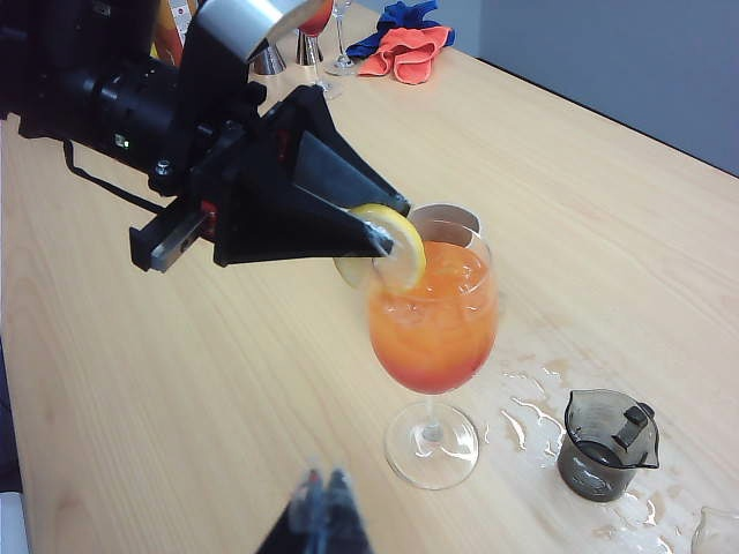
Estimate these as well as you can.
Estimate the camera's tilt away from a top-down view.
46°
